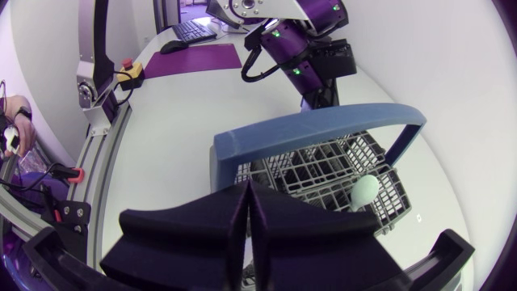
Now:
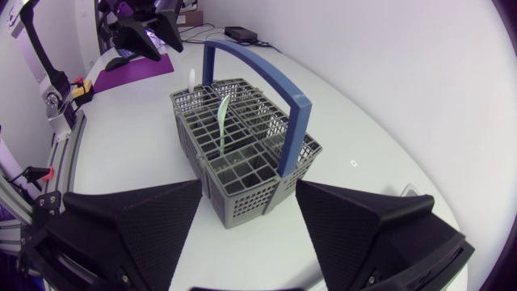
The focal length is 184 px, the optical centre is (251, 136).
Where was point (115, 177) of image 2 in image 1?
[160, 197]
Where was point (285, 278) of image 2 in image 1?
out of view
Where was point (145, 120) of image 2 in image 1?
[204, 126]
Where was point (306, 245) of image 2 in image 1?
out of view
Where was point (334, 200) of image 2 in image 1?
on the gripper
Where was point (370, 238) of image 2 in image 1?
on the gripper
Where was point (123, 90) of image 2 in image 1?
[180, 81]
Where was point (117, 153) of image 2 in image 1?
[165, 165]
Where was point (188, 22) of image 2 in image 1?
hidden
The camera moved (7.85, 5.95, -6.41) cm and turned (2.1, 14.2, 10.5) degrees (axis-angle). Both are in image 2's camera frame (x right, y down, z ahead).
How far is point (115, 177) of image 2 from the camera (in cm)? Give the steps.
Match in image 1: (160, 197)
Lens distortion: too large to triangulate
Depth by eye ~ 28.1 cm
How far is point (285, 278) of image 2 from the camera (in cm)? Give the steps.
Match in image 1: out of view, so can't triangulate
Depth by eye ~ 20.4 cm
